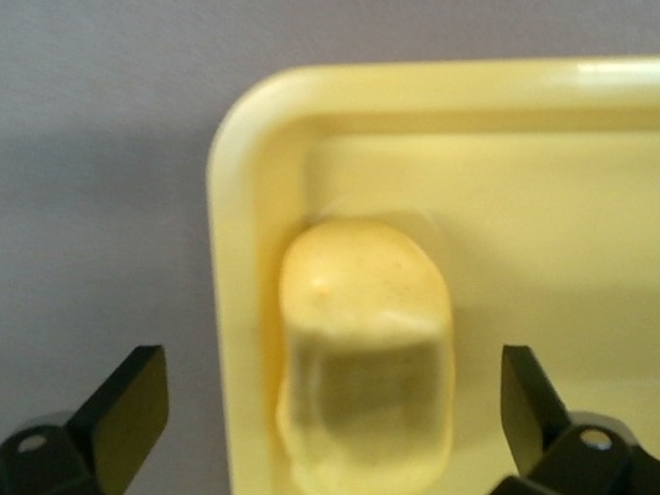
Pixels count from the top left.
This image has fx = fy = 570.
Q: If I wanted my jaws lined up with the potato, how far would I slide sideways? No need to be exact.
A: 0.01 m to the right
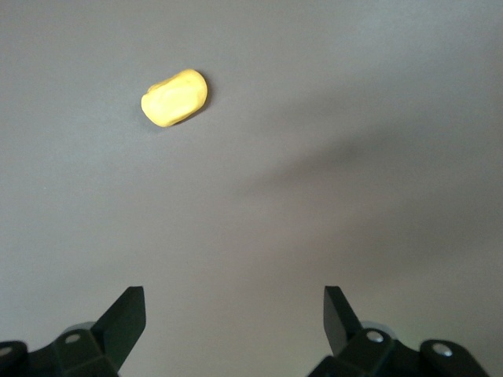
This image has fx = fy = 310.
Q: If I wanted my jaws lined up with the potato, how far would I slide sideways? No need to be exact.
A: 0.10 m to the left
